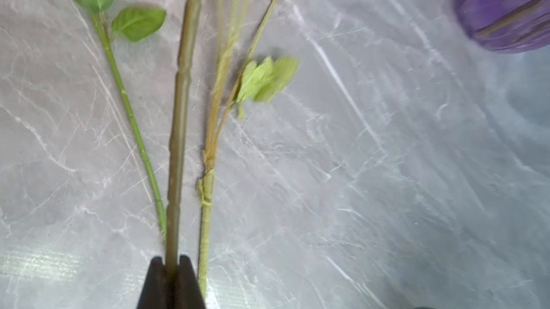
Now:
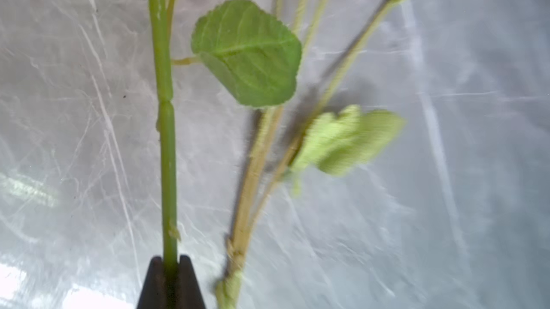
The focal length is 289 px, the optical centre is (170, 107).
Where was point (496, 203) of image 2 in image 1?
[390, 101]
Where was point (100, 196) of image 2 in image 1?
[110, 136]
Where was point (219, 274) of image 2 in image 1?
[198, 176]
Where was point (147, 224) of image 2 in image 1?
[142, 150]
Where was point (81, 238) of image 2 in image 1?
[103, 165]
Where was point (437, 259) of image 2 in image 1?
[357, 147]
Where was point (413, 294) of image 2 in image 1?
[346, 174]
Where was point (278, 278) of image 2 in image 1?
[241, 175]
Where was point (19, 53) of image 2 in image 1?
[49, 61]
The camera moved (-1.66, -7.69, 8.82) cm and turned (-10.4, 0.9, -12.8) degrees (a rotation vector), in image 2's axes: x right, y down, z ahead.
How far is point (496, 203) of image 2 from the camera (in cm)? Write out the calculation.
Same point in image 1: (390, 101)
Lens distortion: small, but non-square pixels can throw off triangulation
Depth by eye ~ 21.6 cm
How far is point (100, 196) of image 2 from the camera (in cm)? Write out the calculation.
Same point in image 1: (110, 136)
Lens distortion: small, but non-square pixels can throw off triangulation
Depth by eye ~ 15.3 cm
